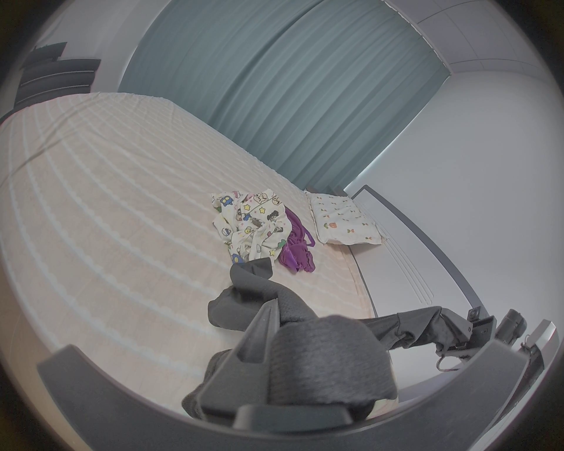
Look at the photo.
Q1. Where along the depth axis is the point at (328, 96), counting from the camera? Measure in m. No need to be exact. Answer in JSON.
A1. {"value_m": 1.17}

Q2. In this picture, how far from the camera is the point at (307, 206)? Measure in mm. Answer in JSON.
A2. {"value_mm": 1144}

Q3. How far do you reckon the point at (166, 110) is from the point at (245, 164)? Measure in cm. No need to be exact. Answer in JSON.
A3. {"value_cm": 74}

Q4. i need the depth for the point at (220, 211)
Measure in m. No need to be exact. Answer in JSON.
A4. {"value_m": 0.47}

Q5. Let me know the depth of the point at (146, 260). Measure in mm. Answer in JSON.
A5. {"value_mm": 234}

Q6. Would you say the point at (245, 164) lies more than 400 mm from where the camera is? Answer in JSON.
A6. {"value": true}

